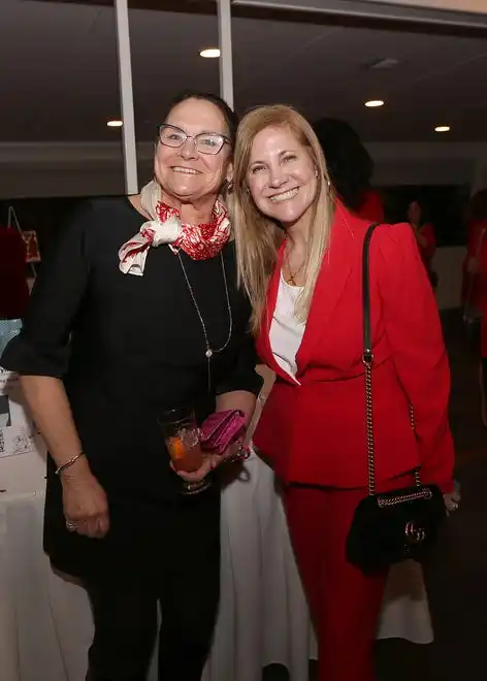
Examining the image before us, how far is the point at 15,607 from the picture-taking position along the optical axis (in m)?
1.50

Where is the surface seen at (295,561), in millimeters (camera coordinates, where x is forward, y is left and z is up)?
(1764, -146, -620)

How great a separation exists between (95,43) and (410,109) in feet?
5.10

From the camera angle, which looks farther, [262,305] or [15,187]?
[15,187]

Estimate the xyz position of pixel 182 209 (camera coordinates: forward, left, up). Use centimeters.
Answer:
(131, 13, 27)

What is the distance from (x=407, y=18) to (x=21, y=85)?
1.65 m

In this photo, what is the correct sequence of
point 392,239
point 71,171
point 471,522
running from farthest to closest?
point 471,522
point 71,171
point 392,239

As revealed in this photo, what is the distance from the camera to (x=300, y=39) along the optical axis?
2.56 m

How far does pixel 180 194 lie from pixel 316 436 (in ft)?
1.95

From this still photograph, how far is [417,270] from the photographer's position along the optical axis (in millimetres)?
1290

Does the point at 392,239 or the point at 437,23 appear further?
the point at 437,23

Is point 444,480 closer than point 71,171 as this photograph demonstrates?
Yes

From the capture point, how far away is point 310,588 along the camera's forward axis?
1543 mm

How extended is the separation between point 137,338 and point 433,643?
149 cm

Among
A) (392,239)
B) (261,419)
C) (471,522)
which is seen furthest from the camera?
(471,522)

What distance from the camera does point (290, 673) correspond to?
1839 millimetres

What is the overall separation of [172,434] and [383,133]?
2339 millimetres

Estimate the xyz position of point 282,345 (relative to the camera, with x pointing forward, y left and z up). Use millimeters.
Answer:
(1396, -86, -10)

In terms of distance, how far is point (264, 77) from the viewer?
2621 millimetres

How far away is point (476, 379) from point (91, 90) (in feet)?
9.02

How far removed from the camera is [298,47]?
8.61 feet

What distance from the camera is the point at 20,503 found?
147 cm

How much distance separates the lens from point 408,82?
302cm
